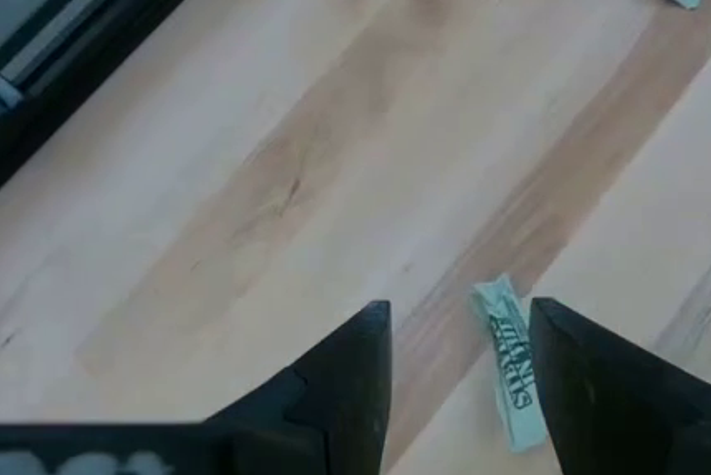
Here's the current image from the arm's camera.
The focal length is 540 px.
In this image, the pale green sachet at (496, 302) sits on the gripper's right.
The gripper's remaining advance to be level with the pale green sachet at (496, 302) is 8 centimeters.
